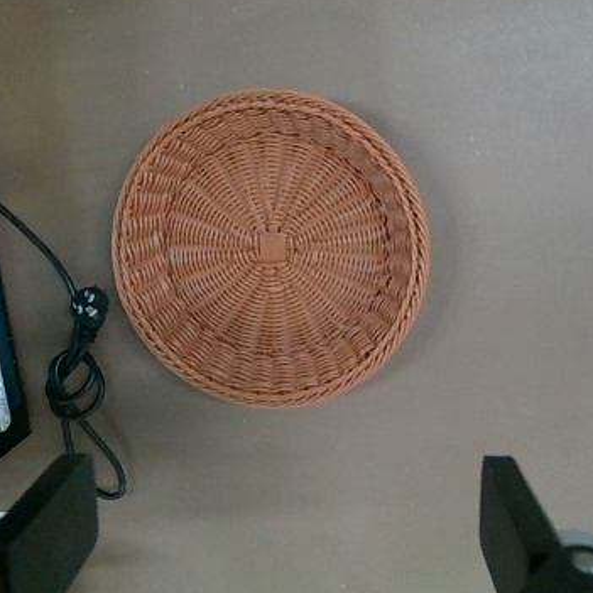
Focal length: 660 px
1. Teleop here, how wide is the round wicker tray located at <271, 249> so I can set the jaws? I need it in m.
0.29 metres.
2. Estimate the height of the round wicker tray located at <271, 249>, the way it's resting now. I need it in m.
0.06 metres.
